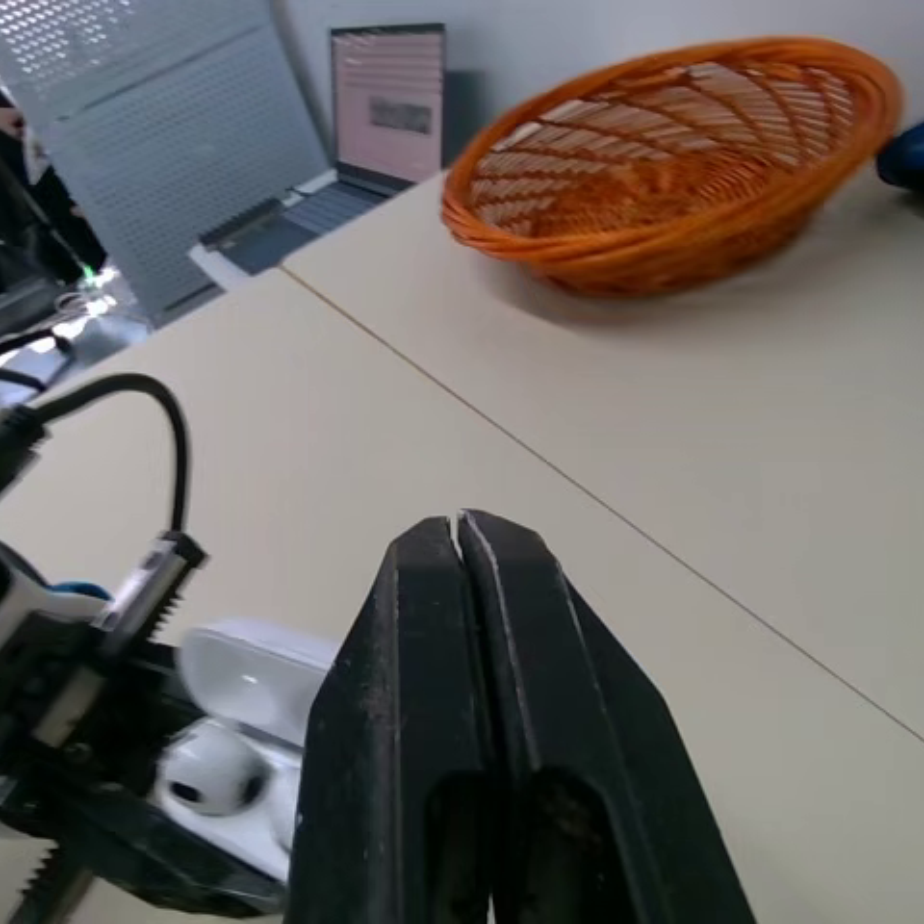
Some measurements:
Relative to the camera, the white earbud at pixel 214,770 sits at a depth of 142 millimetres.
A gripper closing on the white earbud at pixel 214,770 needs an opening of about 19 millimetres.
